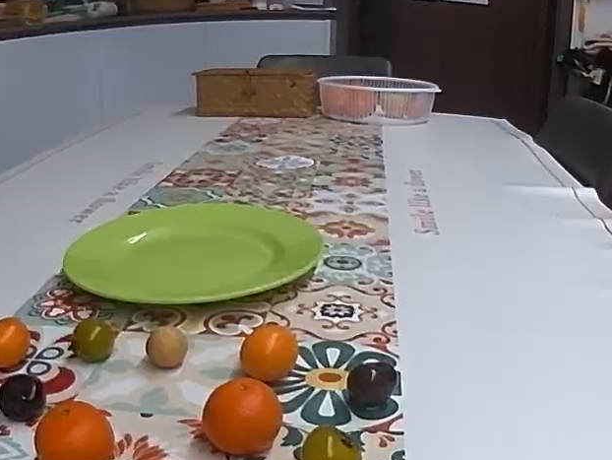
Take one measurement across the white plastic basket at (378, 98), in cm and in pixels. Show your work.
Actual size ≈ 24.2 cm
Edge pixels: (320, 97), (434, 103)
Apparent size = √((434 - 320)² + (103 - 97)²) = 114 px
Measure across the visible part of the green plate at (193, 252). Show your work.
Actual size ≈ 22.3 cm
Edge pixels: (61, 265), (324, 241)
Apparent size = √((324 - 61)² + (265 - 241)²) = 264 px
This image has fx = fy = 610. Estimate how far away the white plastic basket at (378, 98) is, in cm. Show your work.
Depth = focal length × actual size / apparent size = 610 × 24.2 / 114 = 129.5 cm
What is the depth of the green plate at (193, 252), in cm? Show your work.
Depth = focal length × actual size / apparent size = 610 × 22.3 / 264 = 51.5 cm
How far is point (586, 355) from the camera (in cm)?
40.1
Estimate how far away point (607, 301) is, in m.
0.48
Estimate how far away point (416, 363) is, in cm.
38.6
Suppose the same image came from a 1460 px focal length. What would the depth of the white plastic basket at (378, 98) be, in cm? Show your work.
Depth = focal length × actual size / apparent size = 1460 × 24.2 / 114 = 309.9 cm
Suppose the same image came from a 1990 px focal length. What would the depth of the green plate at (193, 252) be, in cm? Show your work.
Depth = focal length × actual size / apparent size = 1990 × 22.3 / 264 = 168.1 cm
